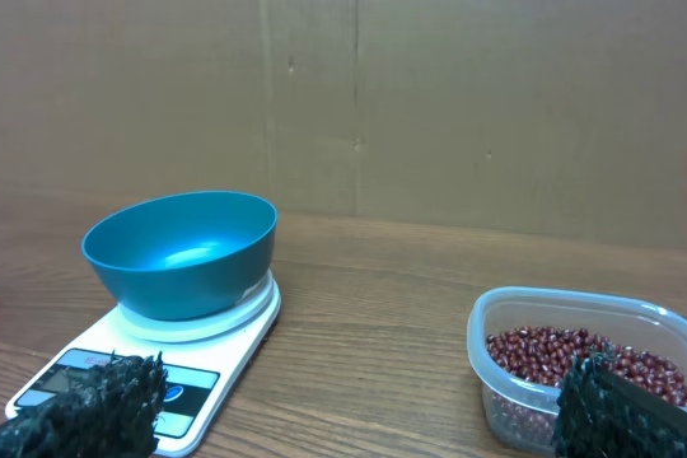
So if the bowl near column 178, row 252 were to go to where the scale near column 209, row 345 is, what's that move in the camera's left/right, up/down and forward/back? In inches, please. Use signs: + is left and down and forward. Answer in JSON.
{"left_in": -2.7, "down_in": 2.8, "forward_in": -3.8}
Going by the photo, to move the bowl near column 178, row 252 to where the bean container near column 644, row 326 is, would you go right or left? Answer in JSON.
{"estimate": "right"}
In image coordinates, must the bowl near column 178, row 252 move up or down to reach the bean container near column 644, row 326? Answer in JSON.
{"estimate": "down"}
